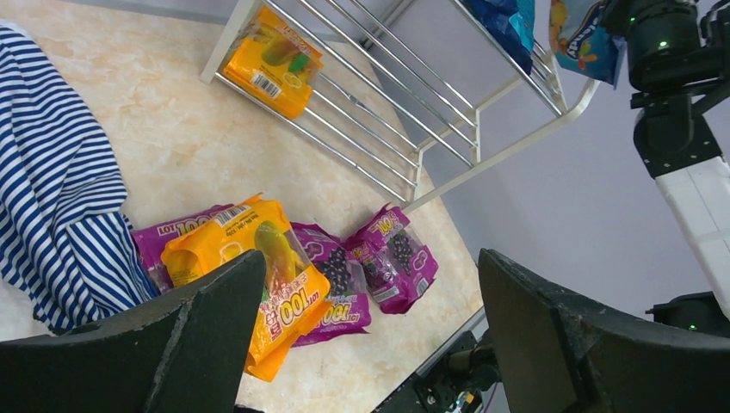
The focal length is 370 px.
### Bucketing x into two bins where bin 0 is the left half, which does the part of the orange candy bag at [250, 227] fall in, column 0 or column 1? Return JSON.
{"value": "column 0"}

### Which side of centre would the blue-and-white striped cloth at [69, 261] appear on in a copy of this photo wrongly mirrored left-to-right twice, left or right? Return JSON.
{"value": "left"}

